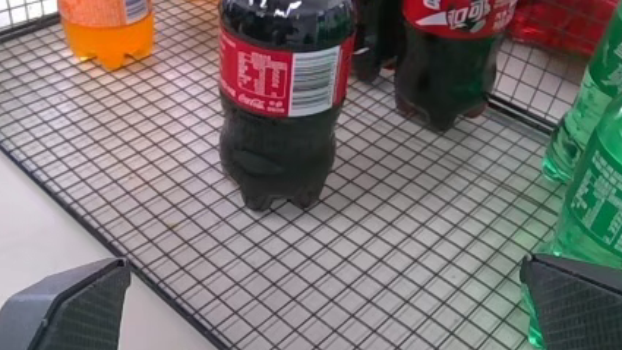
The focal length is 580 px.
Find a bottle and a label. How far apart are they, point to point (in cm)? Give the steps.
Bottle: at (286, 5), depth ≈ 23.8 cm
Label: at (275, 82), depth ≈ 25.4 cm
Offset across the image ≈ 2.8 cm
Depth offset = 25.4 - 23.8 = 1.6 cm
Distance = √(offset across the image² + depth offset²) = √(2.8² + 1.6²) = 3.2 cm
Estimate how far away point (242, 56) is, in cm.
25.2
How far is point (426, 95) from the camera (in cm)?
34.9
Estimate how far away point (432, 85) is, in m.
0.343
